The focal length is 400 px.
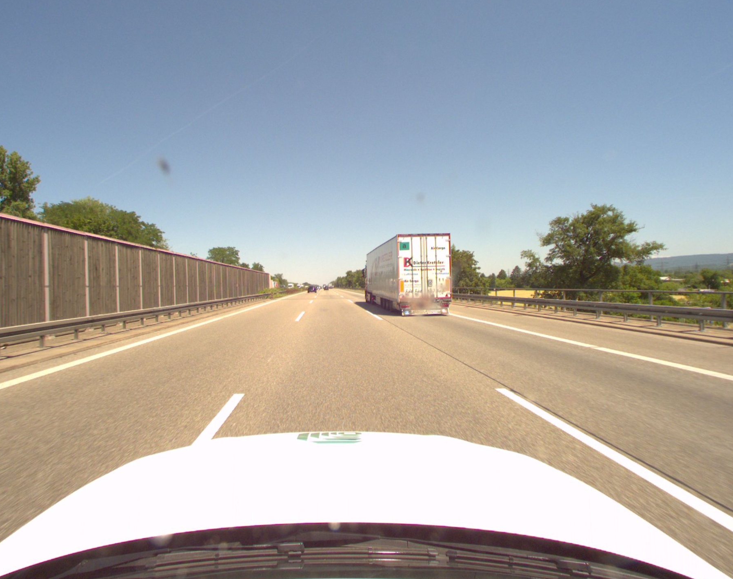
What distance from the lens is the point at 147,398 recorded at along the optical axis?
5217 millimetres

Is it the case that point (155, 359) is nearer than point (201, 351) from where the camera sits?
Yes

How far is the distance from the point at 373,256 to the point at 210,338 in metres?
18.1

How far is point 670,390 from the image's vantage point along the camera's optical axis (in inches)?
237

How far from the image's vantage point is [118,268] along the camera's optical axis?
14.7 m

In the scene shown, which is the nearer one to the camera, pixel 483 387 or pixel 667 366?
pixel 483 387

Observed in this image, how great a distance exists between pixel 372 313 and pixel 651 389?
15.6 meters

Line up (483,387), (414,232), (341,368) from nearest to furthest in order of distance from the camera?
(483,387), (341,368), (414,232)

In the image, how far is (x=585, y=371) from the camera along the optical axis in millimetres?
7265

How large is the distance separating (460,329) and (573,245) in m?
49.2

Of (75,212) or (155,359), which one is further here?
(75,212)

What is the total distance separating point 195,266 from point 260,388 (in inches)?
810

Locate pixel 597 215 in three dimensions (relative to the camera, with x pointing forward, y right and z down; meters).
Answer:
(56.28, 30.27, -9.79)

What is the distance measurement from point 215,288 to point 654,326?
25307 mm

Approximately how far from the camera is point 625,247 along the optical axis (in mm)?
52867

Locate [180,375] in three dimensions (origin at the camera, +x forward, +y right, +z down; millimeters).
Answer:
(6645, -3291, 1494)

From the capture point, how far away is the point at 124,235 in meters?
52.9

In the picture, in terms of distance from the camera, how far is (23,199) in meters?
62.2

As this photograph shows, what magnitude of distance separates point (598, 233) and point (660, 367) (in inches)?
2142

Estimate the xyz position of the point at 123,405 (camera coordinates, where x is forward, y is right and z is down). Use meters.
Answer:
(4.92, -3.22, 1.52)

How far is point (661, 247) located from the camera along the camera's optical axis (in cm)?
5405

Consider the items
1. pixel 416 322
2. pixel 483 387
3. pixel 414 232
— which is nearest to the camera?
pixel 483 387

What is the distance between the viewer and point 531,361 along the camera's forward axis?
8102mm
